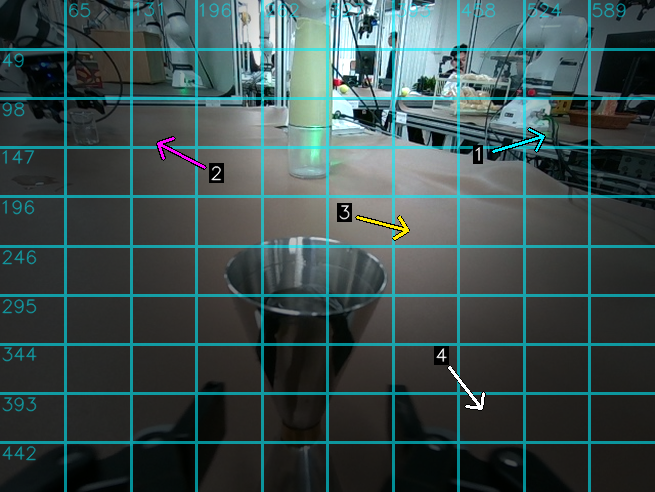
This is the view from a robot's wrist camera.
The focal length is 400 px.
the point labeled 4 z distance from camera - 22.0 cm
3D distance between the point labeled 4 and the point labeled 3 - 27.1 cm
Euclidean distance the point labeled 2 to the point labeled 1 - 130.5 cm
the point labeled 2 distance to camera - 87.2 cm
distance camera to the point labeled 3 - 46.7 cm
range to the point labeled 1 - 144.3 cm
